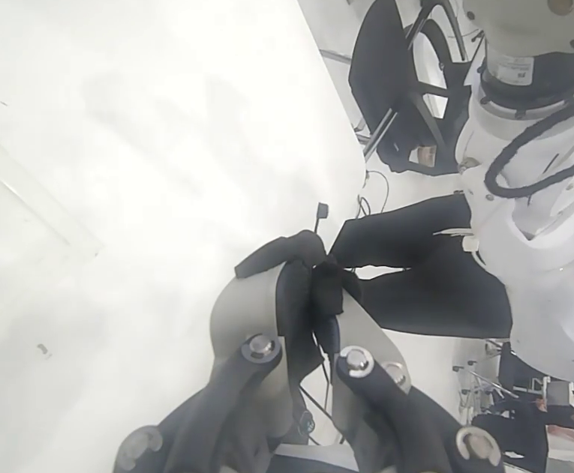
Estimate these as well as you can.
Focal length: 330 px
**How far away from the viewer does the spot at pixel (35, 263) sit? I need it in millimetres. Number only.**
253

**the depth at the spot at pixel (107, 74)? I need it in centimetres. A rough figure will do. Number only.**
31

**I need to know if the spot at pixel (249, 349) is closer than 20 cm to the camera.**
yep

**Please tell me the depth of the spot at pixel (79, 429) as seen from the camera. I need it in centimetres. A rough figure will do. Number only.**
25

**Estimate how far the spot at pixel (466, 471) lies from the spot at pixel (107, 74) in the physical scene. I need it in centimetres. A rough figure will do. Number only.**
36

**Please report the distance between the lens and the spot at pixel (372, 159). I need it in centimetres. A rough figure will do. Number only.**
194

